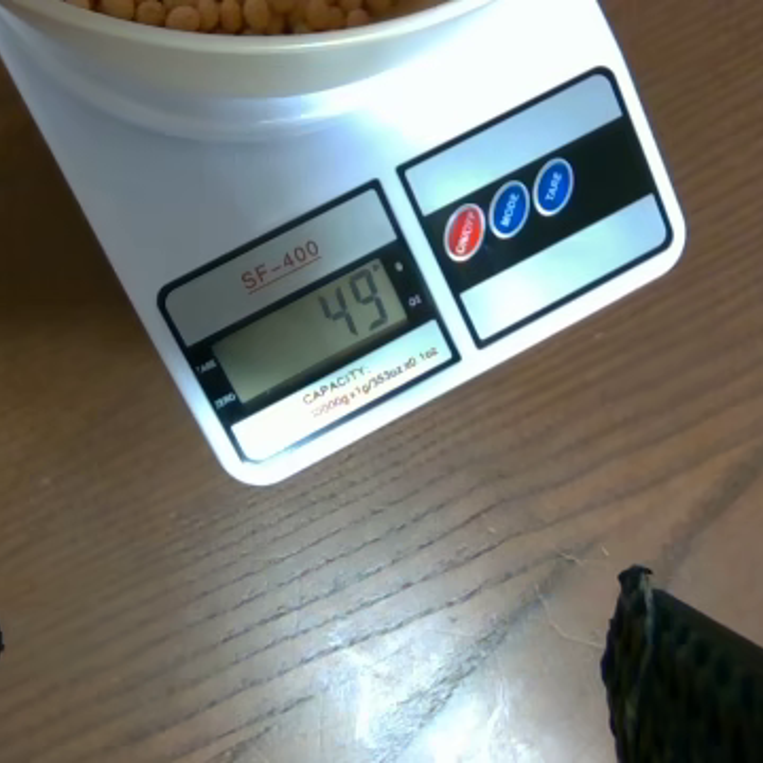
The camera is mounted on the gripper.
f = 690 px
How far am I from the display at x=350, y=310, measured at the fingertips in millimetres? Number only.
109
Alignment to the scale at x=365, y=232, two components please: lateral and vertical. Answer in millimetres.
17 right / 27 up
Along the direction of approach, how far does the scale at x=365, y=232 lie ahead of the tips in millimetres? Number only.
114
